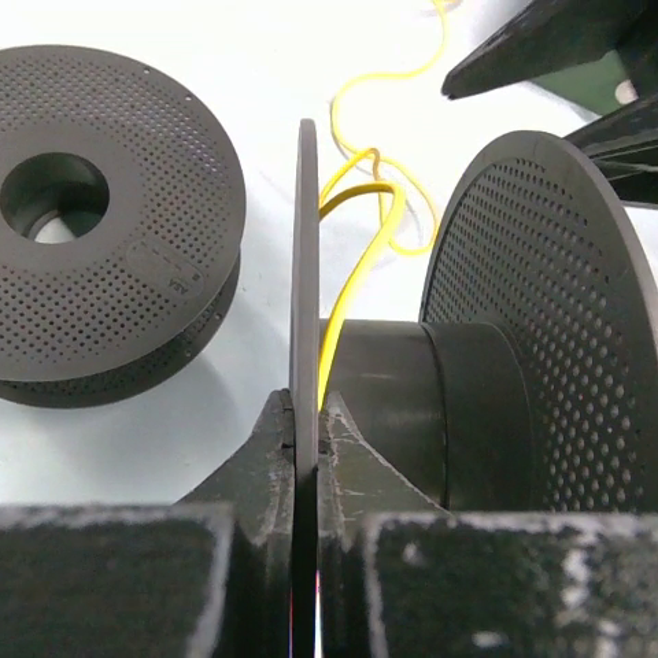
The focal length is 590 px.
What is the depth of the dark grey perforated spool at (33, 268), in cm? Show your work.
Real size ≈ 20.2 cm
Opposite edges: (16, 399), (64, 46)
Size in pixels = √((64 − 16)² + (399 − 46)²) = 356 px
Depth = focal length × real size / size in pixels = 590 × 20.2 / 356 = 33.5 cm
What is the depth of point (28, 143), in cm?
31.2
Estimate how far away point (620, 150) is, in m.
0.20
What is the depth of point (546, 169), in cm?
14.7
